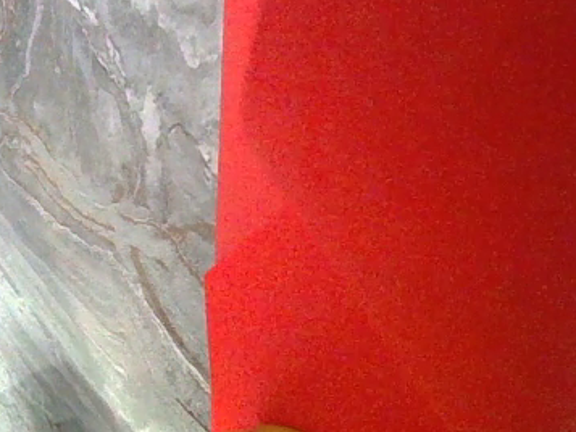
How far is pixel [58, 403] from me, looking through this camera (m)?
0.170
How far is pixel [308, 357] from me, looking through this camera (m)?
0.081
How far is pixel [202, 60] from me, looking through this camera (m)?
0.088
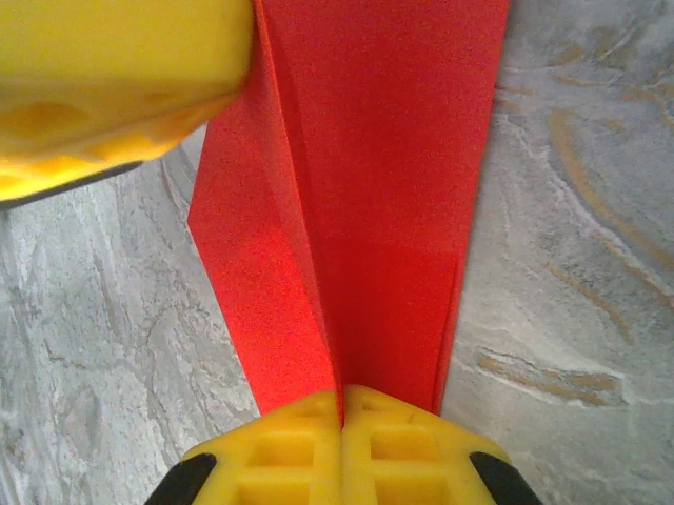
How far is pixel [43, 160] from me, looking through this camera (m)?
0.066
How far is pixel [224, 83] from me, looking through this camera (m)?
0.061
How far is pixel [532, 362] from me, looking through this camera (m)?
0.076
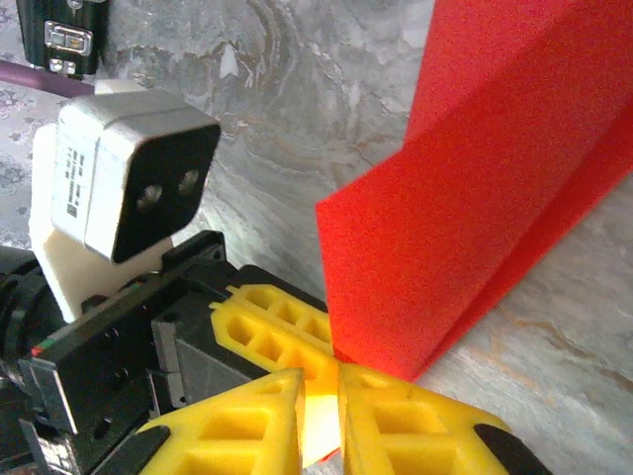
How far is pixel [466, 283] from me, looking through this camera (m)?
0.109
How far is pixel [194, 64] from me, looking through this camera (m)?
0.248
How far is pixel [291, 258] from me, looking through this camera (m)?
0.182
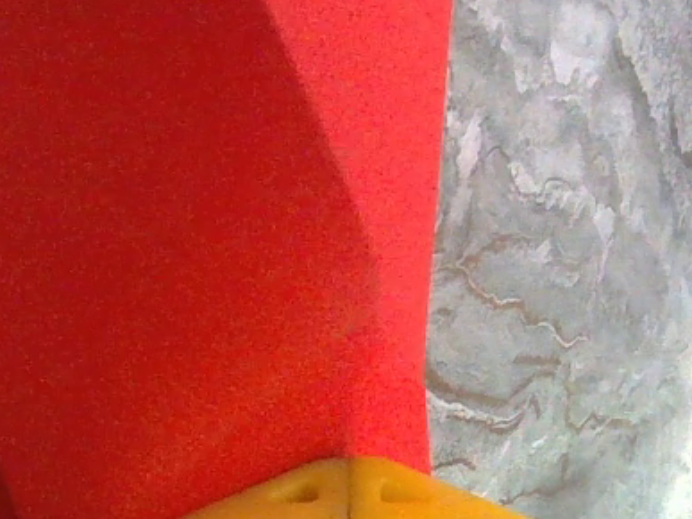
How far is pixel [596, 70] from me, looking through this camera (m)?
0.130
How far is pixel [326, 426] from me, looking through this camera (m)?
0.087
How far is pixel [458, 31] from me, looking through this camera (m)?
0.095
